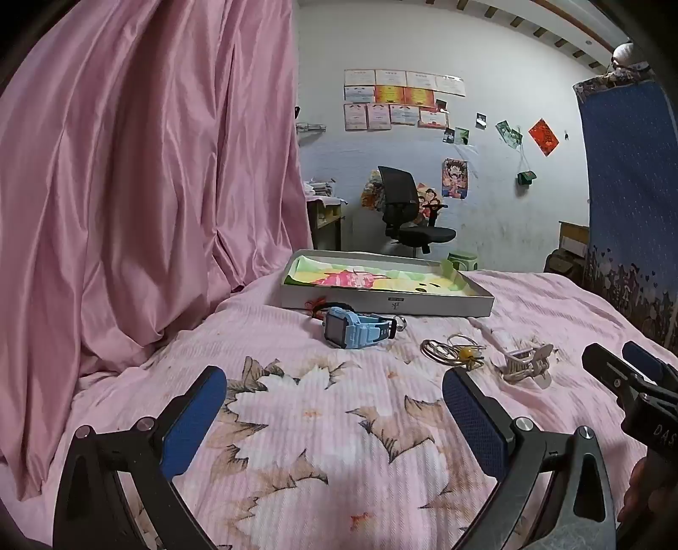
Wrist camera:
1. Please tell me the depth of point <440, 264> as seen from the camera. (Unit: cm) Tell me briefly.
From where the picture was taken, point <440, 264> is about 59.4 cm away.
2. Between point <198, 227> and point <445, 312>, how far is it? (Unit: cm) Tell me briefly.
Straight-line distance, point <445, 312> to point <198, 227>: 55.8 cm.
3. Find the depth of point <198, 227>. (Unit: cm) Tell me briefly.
In camera coordinates, point <198, 227> has a depth of 54.7 cm.
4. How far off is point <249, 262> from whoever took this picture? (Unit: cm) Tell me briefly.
The camera sees point <249, 262> at a depth of 87.9 cm.
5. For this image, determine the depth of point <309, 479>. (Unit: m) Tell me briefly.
The camera sees point <309, 479> at a depth of 0.123 m.
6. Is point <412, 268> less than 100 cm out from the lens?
yep
